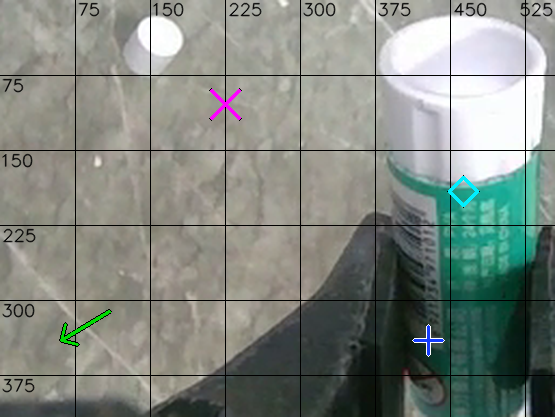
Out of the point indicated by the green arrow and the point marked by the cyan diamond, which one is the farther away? the point indicated by the green arrow
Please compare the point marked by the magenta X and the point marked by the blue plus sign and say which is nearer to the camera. the point marked by the blue plus sign
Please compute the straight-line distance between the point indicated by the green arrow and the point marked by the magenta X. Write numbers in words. thirteen centimetres
